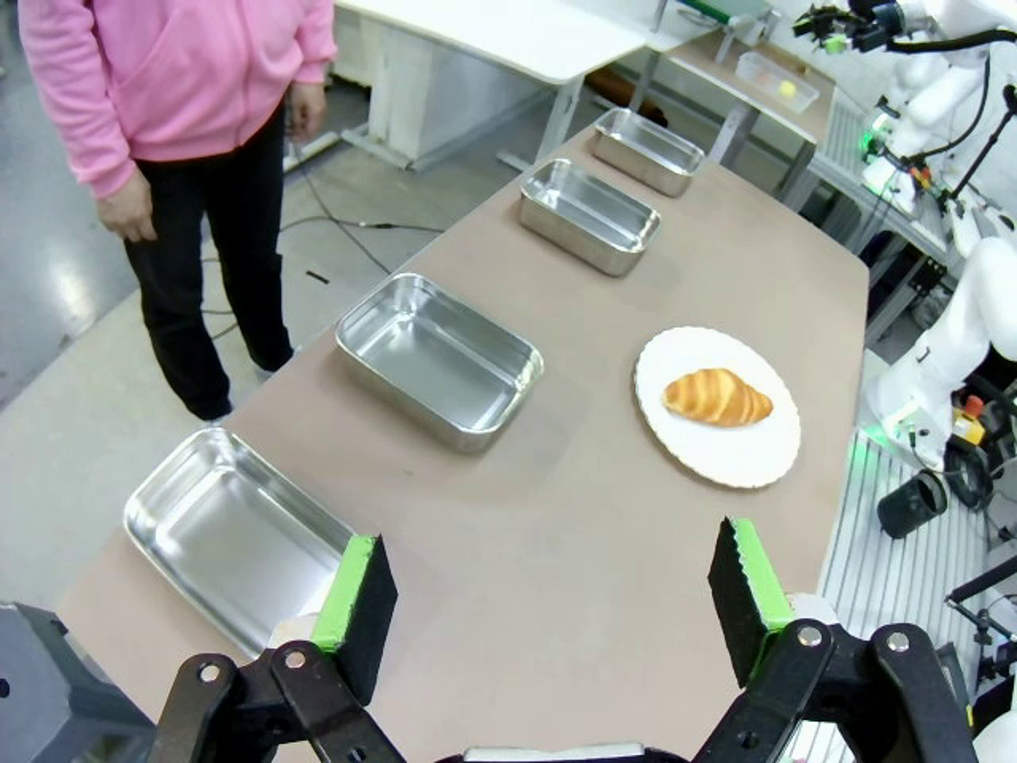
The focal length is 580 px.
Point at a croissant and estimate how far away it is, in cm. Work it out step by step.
Location: (715, 396)
Edge pixels: (718, 367), (718, 425)
Span in pixels = 425 - 367 = 58 px
Real span ≈ 6.6 cm
Distance = focal length * real span / span in pixels = 580 * 6.6 / 58 = 66.0 cm
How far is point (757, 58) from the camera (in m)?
1.570
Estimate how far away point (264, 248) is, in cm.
108.9
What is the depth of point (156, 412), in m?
1.398
